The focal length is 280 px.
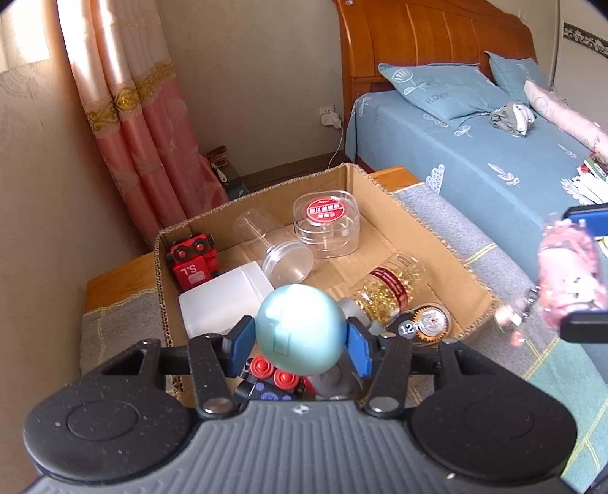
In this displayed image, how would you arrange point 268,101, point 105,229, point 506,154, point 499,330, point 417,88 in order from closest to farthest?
point 499,330 → point 105,229 → point 506,154 → point 417,88 → point 268,101

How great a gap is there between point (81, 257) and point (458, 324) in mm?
532

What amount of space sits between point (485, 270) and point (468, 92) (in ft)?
3.585

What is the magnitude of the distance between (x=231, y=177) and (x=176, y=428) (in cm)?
117.1

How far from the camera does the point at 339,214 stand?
306mm

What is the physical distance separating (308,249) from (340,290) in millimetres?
53

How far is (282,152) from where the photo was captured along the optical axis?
4.457 ft

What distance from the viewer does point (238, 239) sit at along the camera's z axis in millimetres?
345

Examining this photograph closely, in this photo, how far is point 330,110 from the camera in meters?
1.286

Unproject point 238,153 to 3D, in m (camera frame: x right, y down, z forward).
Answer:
(-0.296, -0.486, 1.273)

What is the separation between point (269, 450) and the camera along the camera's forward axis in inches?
1.83

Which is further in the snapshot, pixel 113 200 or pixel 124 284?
pixel 113 200

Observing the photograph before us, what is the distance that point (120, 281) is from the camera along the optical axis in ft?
1.127

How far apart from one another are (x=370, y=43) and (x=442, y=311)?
1.184 meters

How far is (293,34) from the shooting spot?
3.128 feet

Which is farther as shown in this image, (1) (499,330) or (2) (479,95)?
(2) (479,95)

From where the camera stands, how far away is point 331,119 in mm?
1294

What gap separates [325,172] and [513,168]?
69.3cm

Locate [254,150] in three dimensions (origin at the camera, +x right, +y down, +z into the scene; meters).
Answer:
(-0.221, -0.507, 1.297)

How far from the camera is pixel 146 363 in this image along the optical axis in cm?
7.7

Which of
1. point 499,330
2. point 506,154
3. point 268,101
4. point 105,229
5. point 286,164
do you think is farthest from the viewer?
point 286,164

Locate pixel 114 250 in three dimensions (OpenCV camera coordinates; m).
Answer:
(-0.390, -0.010, 0.507)

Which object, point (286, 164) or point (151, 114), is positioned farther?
point (286, 164)
